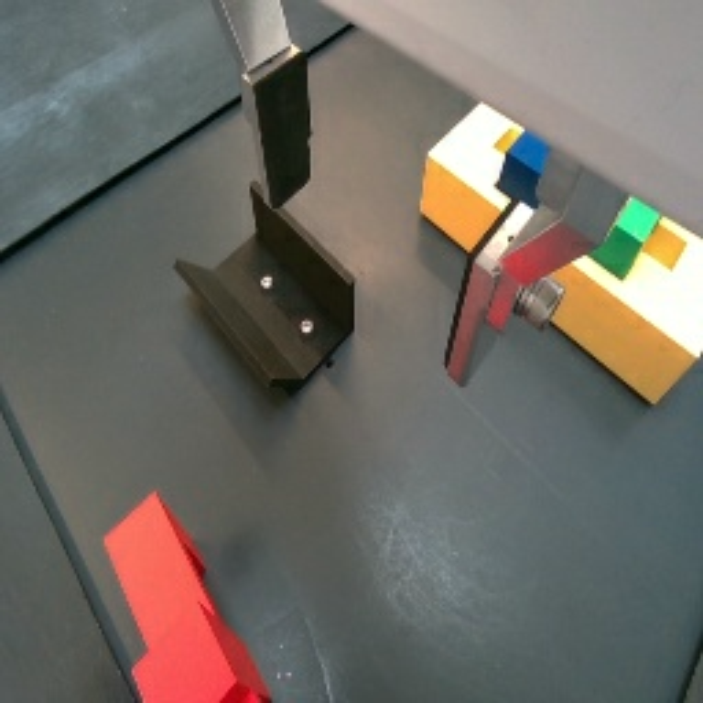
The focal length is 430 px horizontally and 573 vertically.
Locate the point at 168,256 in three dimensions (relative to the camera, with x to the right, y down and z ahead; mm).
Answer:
(-163, -66, 399)

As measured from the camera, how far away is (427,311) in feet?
1.22

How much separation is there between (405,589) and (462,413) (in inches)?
4.28

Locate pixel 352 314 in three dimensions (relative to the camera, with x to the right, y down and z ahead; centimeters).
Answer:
(0.7, -2.2, 34.7)

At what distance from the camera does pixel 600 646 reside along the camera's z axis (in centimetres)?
26.1

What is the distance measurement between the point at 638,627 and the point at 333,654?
0.626 ft

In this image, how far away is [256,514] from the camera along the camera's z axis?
297mm

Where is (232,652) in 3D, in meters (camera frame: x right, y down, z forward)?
(-0.051, 0.103, 0.195)

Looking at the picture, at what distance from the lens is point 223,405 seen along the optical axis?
333mm

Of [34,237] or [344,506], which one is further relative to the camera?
[34,237]

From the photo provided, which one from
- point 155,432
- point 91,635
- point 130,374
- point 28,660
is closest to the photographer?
point 28,660

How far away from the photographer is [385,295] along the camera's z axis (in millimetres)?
378

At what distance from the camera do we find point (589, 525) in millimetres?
292

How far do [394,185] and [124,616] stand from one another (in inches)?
14.17

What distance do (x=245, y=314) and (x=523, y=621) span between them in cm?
26.2

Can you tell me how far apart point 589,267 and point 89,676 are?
383 millimetres

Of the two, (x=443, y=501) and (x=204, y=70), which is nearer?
(x=443, y=501)

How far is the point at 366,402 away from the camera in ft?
1.10

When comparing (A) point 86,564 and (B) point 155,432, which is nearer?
(A) point 86,564

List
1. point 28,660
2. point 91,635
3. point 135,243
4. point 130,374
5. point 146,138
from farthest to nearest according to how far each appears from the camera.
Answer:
point 146,138 > point 135,243 > point 130,374 > point 91,635 > point 28,660

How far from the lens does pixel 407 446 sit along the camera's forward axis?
0.32m

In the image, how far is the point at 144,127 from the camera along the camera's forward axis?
44.5cm

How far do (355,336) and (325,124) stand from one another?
22.2 cm
